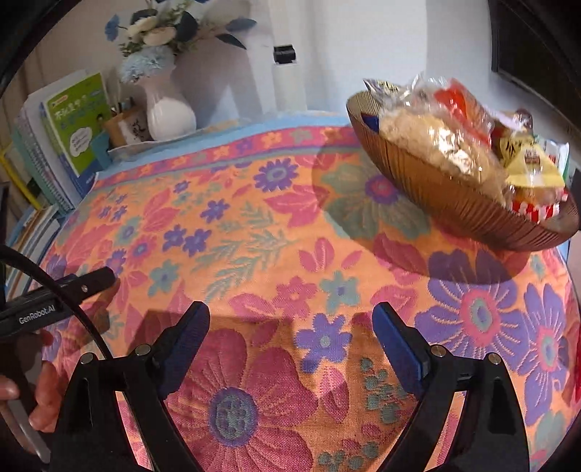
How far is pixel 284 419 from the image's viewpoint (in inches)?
3.62

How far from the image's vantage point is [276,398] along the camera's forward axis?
0.10 meters

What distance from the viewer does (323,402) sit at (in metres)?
0.10

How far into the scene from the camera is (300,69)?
0.864 feet

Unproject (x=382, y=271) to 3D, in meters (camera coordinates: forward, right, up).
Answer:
(0.143, 0.064, -0.020)

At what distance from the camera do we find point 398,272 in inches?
5.53

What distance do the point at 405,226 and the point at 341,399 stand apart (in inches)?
5.36

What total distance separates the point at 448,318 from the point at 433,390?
0.276 ft

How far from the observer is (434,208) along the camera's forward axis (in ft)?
0.38

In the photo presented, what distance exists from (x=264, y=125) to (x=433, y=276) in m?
0.28

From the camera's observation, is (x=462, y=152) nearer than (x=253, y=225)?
Yes

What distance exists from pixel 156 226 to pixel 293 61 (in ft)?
0.98

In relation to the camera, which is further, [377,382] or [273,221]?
[273,221]

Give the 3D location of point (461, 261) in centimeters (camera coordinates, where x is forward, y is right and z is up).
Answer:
(13.0, 12.9, -1.4)

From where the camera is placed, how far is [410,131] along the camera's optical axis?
9.8cm

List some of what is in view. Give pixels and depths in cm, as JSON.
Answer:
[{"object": "wrapped snacks", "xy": [465, 134], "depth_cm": 8.3}, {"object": "ribbed brown bowl", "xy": [446, 196], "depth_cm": 9.8}]

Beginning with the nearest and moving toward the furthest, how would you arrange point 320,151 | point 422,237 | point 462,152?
1. point 462,152
2. point 422,237
3. point 320,151

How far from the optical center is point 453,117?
0.285 ft
